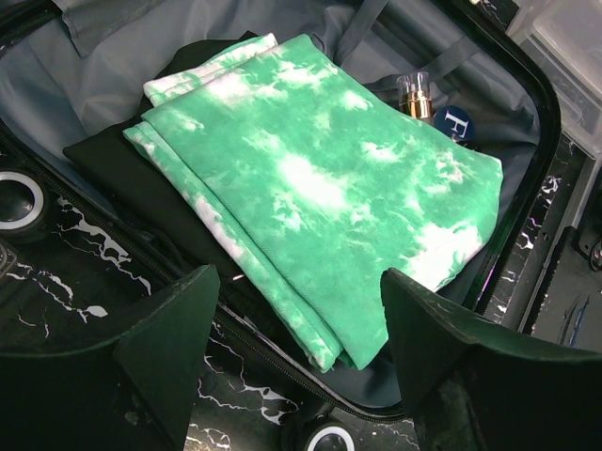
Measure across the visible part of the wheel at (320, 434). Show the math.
Physical size ~ 4.3 cm
Edges: (300, 434), (350, 434)
Size in pixels = 350 - 300 = 50 px
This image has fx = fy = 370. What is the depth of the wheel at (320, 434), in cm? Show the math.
Depth = focal length * physical size / size in pixels = 370 * 4.3 / 50 = 31.8 cm
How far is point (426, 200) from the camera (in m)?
0.34
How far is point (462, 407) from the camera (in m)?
0.07
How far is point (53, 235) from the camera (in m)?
0.32
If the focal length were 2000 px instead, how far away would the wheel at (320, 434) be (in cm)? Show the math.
Depth = focal length * physical size / size in pixels = 2000 * 4.3 / 50 = 172.0 cm
